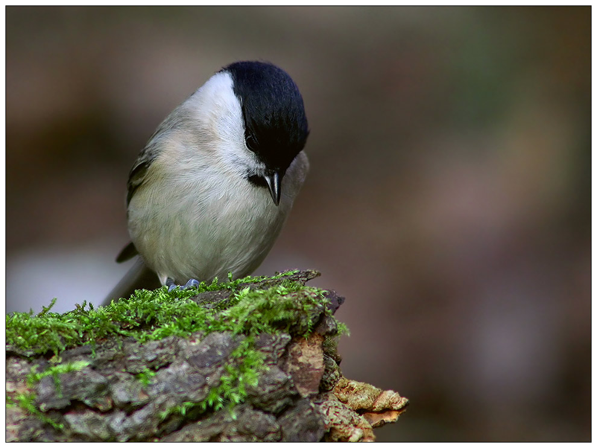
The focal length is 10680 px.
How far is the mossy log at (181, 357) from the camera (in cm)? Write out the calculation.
Edge pixels: (5, 400), (409, 400)
True span ≈ 8.0 cm
Apparent span = 409 - 5 = 404 px
Distance = focal length × true span / apparent span = 10680 × 8.0 / 404 = 211.5 cm
